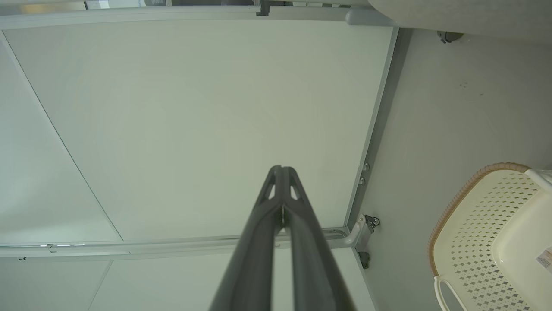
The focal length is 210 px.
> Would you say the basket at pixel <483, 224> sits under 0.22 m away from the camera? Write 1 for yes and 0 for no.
0
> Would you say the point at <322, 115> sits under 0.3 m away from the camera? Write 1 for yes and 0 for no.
0
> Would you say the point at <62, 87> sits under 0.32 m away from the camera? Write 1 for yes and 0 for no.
0
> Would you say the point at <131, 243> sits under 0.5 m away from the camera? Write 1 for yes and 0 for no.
0
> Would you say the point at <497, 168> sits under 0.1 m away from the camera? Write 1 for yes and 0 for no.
0
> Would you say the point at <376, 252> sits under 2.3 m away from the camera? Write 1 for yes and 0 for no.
1
